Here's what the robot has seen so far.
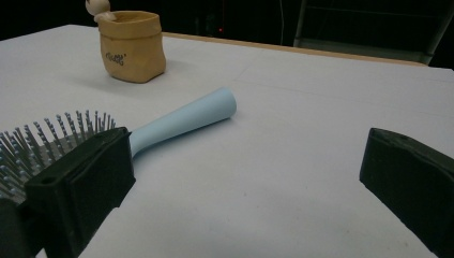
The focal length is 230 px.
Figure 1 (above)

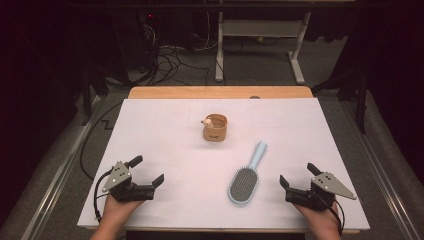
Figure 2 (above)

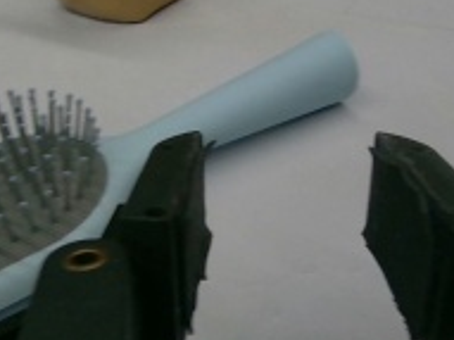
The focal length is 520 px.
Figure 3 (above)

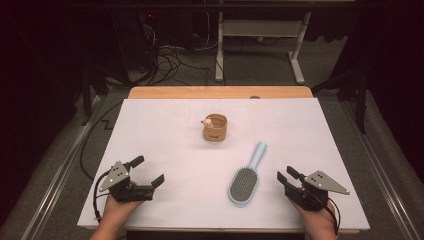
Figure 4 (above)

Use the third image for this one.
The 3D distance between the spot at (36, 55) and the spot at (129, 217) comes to 24.0 cm.
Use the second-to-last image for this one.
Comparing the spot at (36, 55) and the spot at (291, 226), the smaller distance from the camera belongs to the spot at (291, 226).
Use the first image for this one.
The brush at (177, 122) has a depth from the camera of 20.4 cm.
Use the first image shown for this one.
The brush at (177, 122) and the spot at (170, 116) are 0.8 cm apart.
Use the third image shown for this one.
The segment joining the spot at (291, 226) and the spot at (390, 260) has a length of 8.7 cm.
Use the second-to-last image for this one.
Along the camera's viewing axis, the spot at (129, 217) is 7.5 cm out.
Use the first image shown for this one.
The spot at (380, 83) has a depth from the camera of 30.3 cm.
